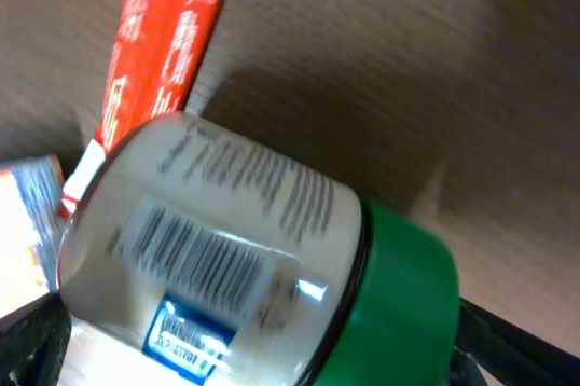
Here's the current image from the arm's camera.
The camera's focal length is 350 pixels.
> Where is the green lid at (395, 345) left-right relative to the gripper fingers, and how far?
3cm to the right or so.
